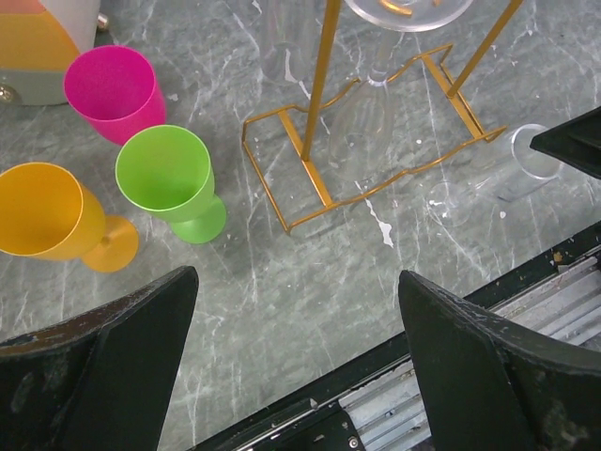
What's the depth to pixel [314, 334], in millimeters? Around 466 millimeters
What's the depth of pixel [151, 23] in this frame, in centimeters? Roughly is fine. Around 55 centimeters
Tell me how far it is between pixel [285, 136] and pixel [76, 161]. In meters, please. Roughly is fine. Around 0.29 meters
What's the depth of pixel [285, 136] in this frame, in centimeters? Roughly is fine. Around 53 centimeters
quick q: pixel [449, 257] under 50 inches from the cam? Yep
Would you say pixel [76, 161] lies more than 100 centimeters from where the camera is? Nope
